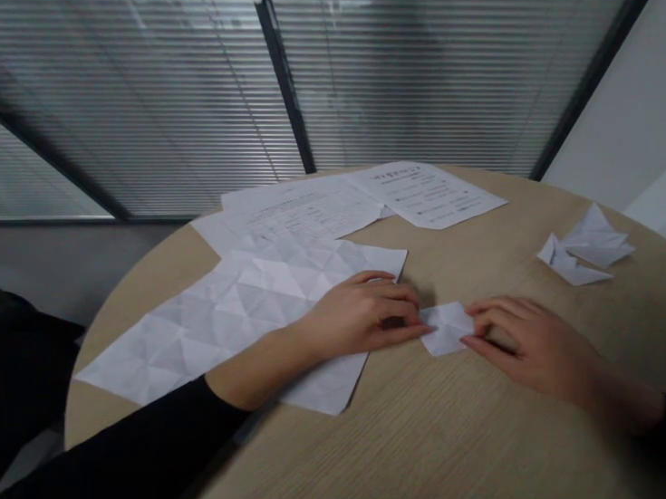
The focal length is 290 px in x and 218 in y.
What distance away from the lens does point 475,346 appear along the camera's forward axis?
28.5 cm

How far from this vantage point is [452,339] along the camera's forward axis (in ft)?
1.007

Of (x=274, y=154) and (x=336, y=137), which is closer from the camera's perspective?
(x=336, y=137)

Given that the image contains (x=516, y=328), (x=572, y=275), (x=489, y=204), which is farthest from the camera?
(x=489, y=204)

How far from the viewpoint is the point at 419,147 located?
4.036ft

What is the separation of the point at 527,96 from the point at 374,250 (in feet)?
3.803

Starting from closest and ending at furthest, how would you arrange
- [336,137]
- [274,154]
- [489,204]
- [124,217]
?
[489,204]
[336,137]
[274,154]
[124,217]

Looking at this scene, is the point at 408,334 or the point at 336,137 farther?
the point at 336,137

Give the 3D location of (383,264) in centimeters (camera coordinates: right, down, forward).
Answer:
(7.6, 3.0, 41.9)

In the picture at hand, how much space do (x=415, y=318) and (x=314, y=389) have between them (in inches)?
5.59

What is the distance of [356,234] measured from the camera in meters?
0.485

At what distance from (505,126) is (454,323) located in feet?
3.962

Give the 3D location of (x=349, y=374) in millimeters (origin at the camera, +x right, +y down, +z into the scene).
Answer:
(18, 177, 301)

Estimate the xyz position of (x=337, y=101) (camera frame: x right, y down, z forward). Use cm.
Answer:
(2.8, -72.5, 114.0)

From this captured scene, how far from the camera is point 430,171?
0.635m

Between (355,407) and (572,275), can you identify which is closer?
(355,407)

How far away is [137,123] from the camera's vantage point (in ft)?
4.526

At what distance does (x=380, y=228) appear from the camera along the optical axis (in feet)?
1.620

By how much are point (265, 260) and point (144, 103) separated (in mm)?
1255

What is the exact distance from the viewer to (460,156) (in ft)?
4.052

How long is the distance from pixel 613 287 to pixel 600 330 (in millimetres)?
102

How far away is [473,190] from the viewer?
0.561m

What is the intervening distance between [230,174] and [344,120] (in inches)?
25.61
